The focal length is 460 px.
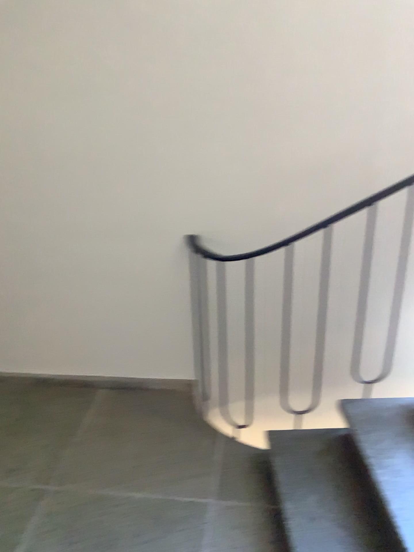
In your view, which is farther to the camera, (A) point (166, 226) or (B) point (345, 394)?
(B) point (345, 394)

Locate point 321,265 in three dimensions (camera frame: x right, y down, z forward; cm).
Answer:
(54, -2, 217)

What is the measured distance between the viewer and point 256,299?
7.45 ft

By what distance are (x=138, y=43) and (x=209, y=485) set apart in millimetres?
1845

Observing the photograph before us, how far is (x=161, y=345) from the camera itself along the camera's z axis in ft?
7.93

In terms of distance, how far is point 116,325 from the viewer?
7.86 feet

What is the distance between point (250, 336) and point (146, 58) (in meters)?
1.38

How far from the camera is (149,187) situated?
2102 millimetres

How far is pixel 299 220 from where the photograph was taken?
2.09 metres

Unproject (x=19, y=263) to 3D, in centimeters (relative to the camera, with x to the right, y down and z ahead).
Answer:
(-94, -3, 231)

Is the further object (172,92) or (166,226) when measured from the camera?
(166,226)

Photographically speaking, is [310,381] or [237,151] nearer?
[237,151]

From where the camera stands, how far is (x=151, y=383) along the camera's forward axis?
2.52 m

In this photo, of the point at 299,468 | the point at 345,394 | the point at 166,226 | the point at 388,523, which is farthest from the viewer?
the point at 345,394

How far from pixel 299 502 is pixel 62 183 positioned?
1670 mm

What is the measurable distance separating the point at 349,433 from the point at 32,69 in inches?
78.7

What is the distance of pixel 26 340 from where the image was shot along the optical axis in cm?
248

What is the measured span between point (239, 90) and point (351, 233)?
80 cm

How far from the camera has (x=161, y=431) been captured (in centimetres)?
221

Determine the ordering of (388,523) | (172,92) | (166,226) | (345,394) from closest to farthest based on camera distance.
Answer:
(388,523) → (172,92) → (166,226) → (345,394)

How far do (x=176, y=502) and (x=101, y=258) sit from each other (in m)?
1.15

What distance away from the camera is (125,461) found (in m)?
2.04

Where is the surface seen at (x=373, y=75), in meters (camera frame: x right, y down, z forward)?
(0.67, -0.78, 1.84)
